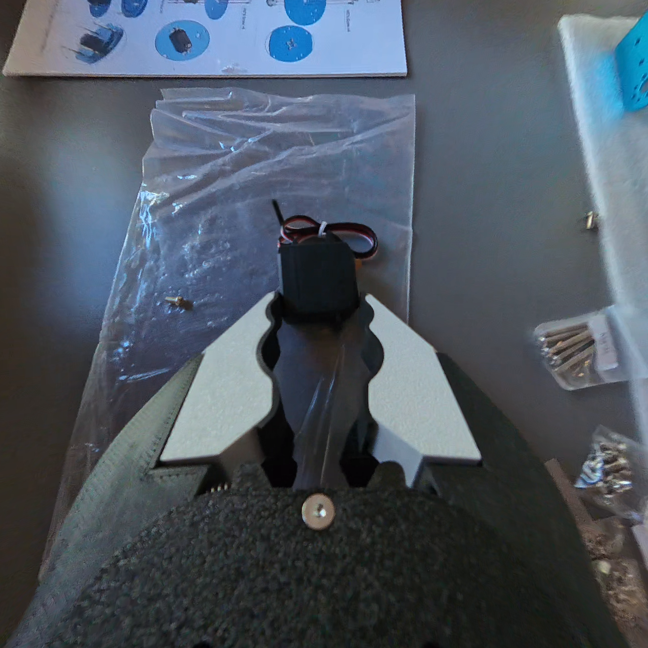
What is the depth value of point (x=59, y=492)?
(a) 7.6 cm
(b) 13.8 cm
(b) 13.8 cm
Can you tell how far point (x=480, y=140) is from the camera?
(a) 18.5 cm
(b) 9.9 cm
(a) 18.5 cm
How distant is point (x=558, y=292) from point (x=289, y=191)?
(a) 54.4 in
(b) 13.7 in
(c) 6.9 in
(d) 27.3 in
(c) 6.9 in
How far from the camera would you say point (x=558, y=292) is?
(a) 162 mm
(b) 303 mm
(a) 162 mm
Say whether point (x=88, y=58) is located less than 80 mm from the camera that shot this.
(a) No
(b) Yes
(a) No
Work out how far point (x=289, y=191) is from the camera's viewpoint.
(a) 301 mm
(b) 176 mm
(b) 176 mm
